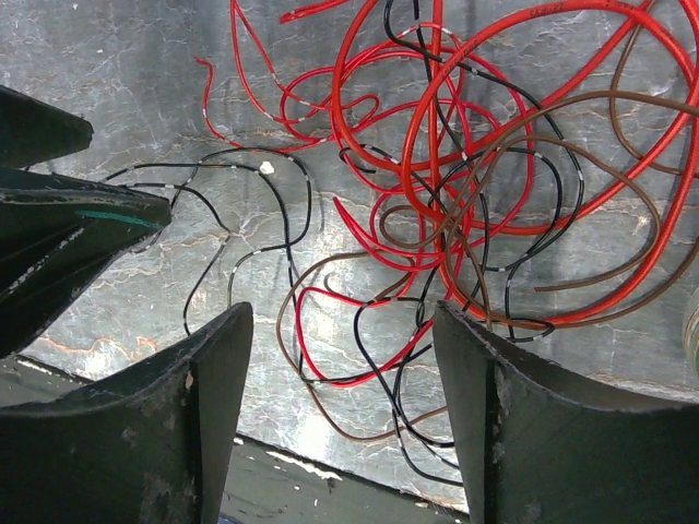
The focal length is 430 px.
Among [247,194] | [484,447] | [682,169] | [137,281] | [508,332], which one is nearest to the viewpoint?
[484,447]

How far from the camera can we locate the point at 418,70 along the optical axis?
0.562ft

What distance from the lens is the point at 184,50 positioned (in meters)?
0.203

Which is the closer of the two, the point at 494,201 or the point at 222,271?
the point at 494,201

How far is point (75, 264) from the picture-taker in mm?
147

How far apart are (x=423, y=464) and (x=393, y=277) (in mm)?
95

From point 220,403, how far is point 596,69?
168mm

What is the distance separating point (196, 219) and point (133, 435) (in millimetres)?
169

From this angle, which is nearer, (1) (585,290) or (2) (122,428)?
(2) (122,428)

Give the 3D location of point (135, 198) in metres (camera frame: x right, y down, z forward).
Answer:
(-0.077, -0.024, 0.155)

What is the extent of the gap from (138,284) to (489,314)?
0.627 feet

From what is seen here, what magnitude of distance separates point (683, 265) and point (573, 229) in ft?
0.129

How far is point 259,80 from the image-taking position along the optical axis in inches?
7.64

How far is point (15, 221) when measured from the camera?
0.118 m

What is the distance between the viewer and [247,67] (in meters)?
0.195

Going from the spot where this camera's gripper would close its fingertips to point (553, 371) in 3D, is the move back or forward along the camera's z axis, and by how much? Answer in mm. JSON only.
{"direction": "back", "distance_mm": 62}

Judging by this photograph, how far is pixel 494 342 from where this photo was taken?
0.105 metres

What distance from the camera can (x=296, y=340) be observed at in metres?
0.216

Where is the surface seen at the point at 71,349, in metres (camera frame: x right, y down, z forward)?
(-0.179, 0.057, 0.273)

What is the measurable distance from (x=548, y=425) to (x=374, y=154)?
140mm

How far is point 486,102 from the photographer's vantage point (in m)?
0.166

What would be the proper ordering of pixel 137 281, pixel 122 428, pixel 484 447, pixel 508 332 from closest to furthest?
pixel 122 428
pixel 484 447
pixel 508 332
pixel 137 281

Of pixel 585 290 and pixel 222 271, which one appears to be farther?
pixel 222 271

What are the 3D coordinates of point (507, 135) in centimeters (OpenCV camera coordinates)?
(5.9, -4.7, 15.8)

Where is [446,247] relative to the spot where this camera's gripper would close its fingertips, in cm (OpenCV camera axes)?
(4.2, -2.4, 2.2)

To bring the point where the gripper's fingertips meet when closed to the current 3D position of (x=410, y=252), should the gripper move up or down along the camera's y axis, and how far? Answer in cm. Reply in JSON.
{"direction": "up", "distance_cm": 2.2}

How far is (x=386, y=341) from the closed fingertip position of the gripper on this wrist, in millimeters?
58
